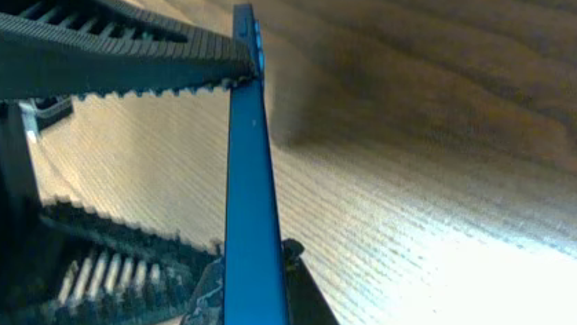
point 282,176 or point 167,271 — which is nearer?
point 167,271

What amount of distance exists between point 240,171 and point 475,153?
8.6 cm

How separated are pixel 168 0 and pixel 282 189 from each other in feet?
0.49

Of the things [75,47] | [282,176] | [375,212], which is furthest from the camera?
[282,176]

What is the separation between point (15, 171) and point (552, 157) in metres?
0.16

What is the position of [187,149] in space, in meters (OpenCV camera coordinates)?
(-0.063, -0.008, 0.272)

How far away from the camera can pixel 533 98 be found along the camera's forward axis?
132mm

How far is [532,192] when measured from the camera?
0.14 m

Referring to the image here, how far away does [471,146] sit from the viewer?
146 mm

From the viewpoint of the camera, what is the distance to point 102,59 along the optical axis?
0.08 metres

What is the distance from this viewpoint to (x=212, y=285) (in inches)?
3.24

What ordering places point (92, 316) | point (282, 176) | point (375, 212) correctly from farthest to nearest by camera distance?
point (282, 176)
point (375, 212)
point (92, 316)

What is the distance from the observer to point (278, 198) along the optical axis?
8.51 inches

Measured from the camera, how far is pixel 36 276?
0.457ft

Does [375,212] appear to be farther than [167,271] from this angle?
Yes

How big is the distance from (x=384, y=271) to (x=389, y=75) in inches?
2.90

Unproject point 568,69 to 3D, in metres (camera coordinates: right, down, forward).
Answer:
(0.074, -0.025, 0.125)

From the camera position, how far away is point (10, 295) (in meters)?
0.13

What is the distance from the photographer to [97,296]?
13.6cm

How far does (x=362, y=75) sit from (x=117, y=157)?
0.25 m

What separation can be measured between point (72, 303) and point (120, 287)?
1.5 centimetres

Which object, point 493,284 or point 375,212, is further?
point 375,212

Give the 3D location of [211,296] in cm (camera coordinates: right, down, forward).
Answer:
(-1.4, 2.3, 7.9)
